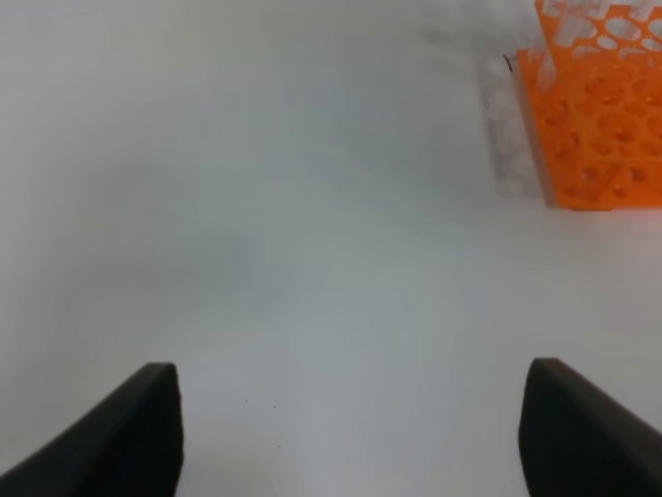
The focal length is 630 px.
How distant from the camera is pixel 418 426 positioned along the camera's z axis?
1.025 ft

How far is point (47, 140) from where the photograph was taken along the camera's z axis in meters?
0.423

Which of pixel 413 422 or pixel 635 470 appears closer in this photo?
pixel 635 470

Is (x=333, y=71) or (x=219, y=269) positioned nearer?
(x=219, y=269)

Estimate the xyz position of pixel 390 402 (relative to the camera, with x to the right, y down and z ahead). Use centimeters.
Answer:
(2.8, 7.6, 31.9)

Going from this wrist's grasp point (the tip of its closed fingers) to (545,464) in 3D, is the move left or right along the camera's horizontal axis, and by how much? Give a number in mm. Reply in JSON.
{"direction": "right", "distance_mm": 32}

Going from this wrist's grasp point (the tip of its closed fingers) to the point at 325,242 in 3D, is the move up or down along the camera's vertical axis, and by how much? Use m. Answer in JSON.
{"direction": "up", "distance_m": 0.036}

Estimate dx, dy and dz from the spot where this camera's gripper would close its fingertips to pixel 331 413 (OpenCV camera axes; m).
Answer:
(-0.006, 0.050, 0.189)

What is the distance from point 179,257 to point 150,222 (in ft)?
0.111

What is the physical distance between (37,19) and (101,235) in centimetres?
24.6

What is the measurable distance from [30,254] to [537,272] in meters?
0.297

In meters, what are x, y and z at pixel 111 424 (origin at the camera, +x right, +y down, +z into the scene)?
(-0.036, 0.028, 0.102)

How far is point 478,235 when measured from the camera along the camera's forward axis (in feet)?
1.296

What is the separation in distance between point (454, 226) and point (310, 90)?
16.2 centimetres

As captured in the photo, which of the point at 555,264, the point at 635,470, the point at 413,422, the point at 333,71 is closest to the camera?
the point at 635,470

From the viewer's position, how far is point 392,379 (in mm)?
327

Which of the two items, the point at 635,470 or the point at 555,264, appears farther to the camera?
the point at 555,264

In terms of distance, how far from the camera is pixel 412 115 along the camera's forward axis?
0.466 metres

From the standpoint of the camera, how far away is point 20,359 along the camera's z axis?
321 millimetres

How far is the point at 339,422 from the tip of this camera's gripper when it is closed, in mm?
194

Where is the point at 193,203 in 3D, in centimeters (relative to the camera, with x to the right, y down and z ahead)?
(-9.0, -3.1, 39.6)

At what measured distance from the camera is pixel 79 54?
1.591 feet

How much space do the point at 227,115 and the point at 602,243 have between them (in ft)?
0.881

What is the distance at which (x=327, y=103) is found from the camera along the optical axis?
18.47 inches

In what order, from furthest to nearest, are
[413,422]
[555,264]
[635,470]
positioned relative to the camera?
[555,264], [413,422], [635,470]

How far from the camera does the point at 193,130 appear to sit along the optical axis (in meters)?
0.439

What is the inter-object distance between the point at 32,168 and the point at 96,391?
0.172 metres
